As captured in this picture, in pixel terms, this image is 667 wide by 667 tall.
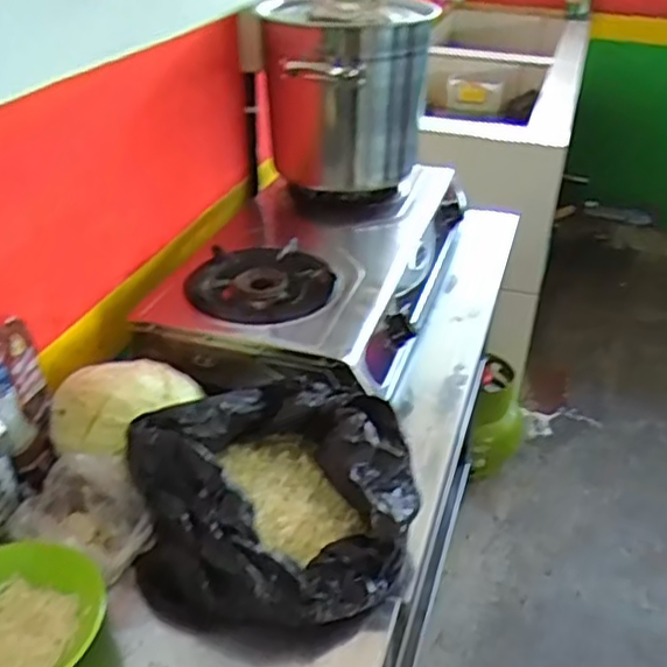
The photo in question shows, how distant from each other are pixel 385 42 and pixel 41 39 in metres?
0.482

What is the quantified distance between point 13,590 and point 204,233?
682 millimetres

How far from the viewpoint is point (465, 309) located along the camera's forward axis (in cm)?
144.5

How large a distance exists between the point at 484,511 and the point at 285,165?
101.5cm

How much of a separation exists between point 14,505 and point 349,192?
74.4cm

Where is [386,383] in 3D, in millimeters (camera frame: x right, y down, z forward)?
(70, 66, 965)

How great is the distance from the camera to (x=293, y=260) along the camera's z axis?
106.9 cm

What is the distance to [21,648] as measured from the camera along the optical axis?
0.667 meters

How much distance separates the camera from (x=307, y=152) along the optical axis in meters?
1.211

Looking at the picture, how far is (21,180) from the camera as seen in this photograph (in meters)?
0.814

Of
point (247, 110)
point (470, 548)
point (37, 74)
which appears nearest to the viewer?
point (37, 74)

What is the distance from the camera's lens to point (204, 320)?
970mm

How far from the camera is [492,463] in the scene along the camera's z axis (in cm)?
189.8

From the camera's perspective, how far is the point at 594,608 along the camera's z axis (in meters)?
1.584

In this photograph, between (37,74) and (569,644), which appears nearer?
(37,74)

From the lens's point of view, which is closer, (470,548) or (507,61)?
(470,548)

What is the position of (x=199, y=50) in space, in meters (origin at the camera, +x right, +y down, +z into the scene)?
(-0.198, -0.420, 1.091)

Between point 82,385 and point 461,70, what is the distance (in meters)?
1.586

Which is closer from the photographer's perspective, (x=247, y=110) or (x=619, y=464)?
(x=247, y=110)

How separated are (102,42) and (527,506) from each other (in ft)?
4.728

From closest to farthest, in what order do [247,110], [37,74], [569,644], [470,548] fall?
[37,74] → [247,110] → [569,644] → [470,548]

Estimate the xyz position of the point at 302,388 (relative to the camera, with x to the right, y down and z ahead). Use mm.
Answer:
(-36, 65, 851)

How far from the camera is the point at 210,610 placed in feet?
2.316
